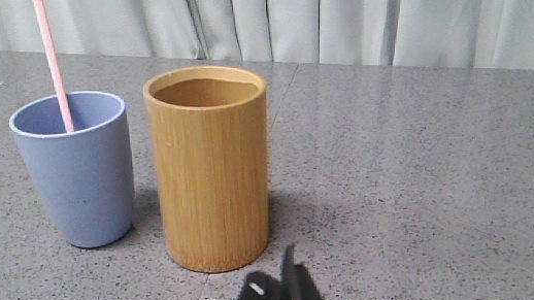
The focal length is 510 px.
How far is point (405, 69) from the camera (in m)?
0.731
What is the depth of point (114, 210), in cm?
38.8
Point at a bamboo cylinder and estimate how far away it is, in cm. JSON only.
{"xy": [206, 111], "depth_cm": 30.8}
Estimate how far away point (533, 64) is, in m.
0.712
